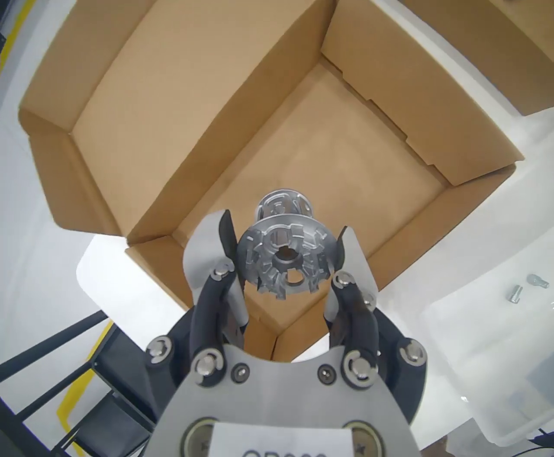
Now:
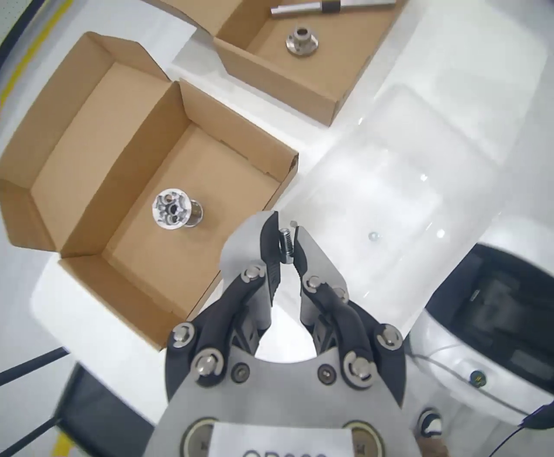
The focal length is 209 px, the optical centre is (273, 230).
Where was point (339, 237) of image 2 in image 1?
[493, 272]
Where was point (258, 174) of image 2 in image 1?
[411, 163]
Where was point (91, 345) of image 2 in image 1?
[154, 335]
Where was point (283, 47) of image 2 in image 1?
out of view
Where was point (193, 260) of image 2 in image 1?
hidden
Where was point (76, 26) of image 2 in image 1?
out of view
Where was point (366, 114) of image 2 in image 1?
out of view
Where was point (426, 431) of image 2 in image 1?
hidden
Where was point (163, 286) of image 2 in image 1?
[250, 289]
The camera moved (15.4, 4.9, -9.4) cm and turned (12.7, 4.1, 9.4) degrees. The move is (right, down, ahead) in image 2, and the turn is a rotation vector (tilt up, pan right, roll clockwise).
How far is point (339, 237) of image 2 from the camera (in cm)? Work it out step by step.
Match in image 1: (493, 272)
Lens distortion: too large to triangulate
Estimated depth ≈ 33.3 cm
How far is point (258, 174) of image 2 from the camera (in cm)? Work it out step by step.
Match in image 1: (411, 163)
Lens distortion: small
With the camera's turn undone = (411, 163) rotated by (-12.7, -4.1, -9.4) degrees = (376, 195)
Shift in x = 376 − 258 = 118 px
Pixels from centre = 376 − 273 = 103 px
Depth = (focal length × move right − pixels from centre × move ahead) ÷ shift = (209 × 15.4 − 103 × (-9.4)) ÷ 118 = (3218.6 − (-968.2)) ÷ 118 = 4186.8 ÷ 118 = 35.5 cm
